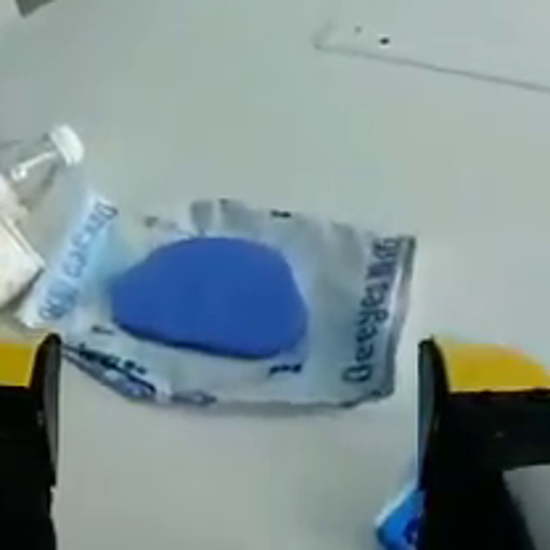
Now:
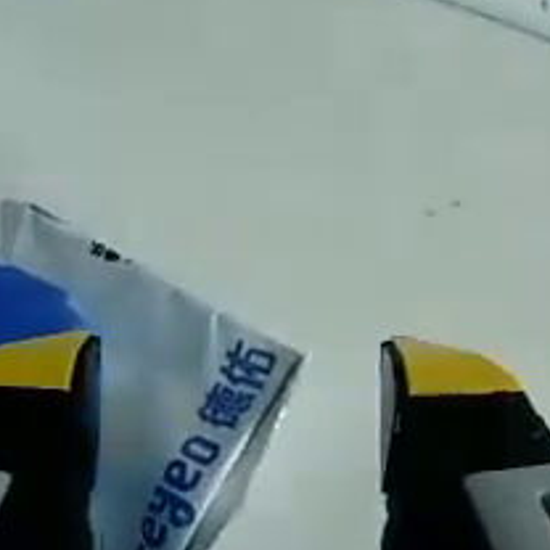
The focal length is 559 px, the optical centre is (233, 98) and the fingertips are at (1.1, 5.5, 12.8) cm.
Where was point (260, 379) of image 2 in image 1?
[395, 252]
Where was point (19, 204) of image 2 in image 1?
[208, 201]
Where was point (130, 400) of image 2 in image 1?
[323, 284]
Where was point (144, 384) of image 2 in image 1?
[325, 275]
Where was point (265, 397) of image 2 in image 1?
[401, 259]
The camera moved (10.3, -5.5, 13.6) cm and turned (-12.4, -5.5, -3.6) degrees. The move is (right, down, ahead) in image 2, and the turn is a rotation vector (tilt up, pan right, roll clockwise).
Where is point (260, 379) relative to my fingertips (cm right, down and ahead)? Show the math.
Same point in image 1: (395, 252)
Lens distortion: large, but it mostly cancels out here
Without the rotation = (395, 252) rotated by (12.4, 5.5, 3.6) degrees = (442, 141)
Parallax in y = 141 - 379 = -238 px
Pixels from centre = 141 - 98 = 43 px
Depth = (focal length · move down - pixels from centre · move ahead) / parallax = (559 · (-5.5) - 43 · 13.6) / (-238) = (-3074.5 - 584.8) / (-238) = -3659.3 / (-238) = 15.4 cm
Right of the camera ≈ 0.8 cm
Down from the camera ≈ 8.5 cm
Offset = (right, down, depth) - fingertips = (0.8, 8.5, 15.4) - (1.1, 5.5, 12.8) = (-0.3, 3.0, 2.6) cm
Between the fingers? no
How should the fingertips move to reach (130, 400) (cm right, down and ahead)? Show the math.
Same point in image 1: (323, 284)
Lens distortion: too large to triangulate
Depth by eye ≈ 15.3 cm
Right of the camera ≈ -3.2 cm
Down from the camera ≈ 9.4 cm
Offset = (right, down, depth) - fingertips = (-3.2, 9.4, 15.3) - (1.1, 5.5, 12.8) = (-4.3, 3.9, 2.5) cm
Between the fingers? no
